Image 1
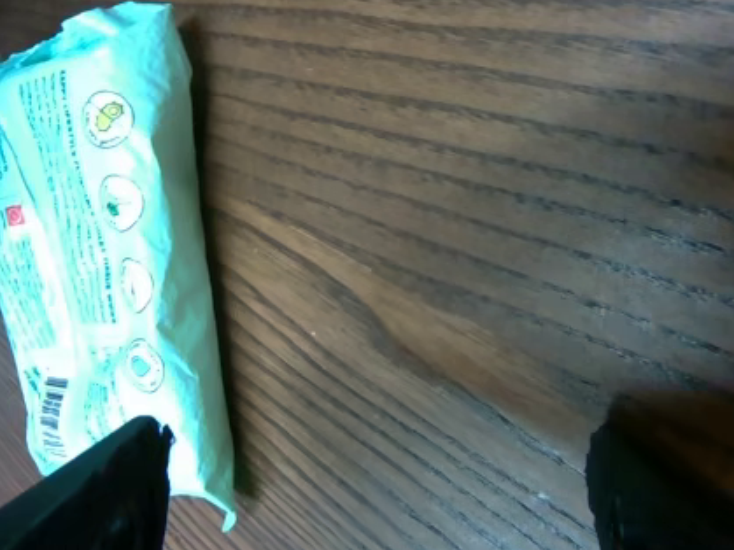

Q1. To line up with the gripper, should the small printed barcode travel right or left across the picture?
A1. Right

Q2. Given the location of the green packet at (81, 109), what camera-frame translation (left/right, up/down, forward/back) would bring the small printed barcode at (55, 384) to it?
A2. Right by 0.016 metres / up by 0.068 metres / back by 0.016 metres

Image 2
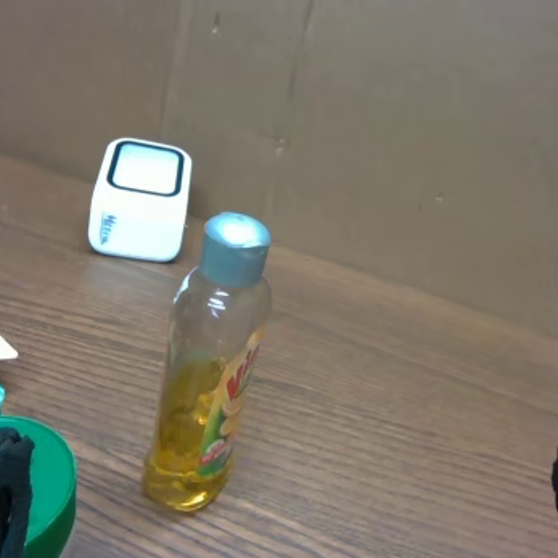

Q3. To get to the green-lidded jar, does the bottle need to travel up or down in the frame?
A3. Down

